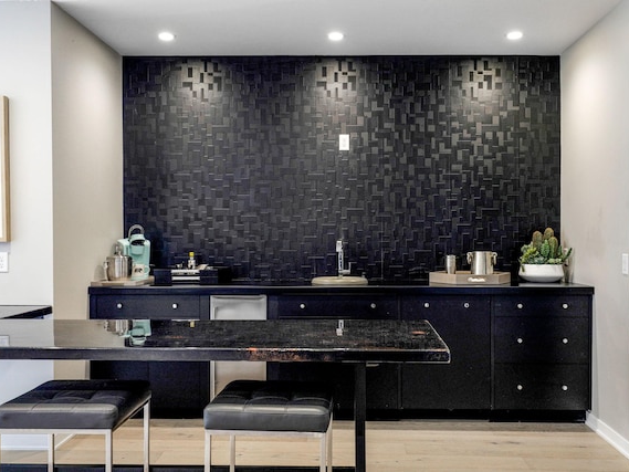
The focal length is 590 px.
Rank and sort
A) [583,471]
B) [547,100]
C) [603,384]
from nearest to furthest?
[583,471] < [603,384] < [547,100]

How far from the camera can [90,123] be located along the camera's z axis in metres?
4.01

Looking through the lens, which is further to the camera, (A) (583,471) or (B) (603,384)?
(B) (603,384)

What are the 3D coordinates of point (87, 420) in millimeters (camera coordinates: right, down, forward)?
(-819, 667, 2158)

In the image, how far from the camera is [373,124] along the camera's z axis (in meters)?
4.51

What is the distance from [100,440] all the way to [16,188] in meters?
1.59

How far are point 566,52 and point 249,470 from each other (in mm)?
3634

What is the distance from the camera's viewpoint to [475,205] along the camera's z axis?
14.7ft

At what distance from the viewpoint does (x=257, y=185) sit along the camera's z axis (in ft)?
14.9

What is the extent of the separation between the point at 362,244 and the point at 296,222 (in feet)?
1.73

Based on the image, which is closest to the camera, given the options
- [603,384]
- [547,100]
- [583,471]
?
[583,471]

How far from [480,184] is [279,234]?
1.58 m

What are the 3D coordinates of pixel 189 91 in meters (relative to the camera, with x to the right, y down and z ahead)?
(-0.96, -1.11, 4.55)

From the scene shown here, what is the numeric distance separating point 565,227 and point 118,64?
141 inches

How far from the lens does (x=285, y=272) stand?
15.0ft

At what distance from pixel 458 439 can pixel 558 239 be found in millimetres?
1768

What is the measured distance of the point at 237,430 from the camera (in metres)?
2.11

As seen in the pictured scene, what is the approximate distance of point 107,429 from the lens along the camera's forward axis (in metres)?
2.17

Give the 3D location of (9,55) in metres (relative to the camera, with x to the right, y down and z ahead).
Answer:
(-1.77, -1.04, 3.47)

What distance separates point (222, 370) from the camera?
401 centimetres

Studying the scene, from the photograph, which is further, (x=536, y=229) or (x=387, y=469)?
(x=536, y=229)

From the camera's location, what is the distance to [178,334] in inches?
88.6
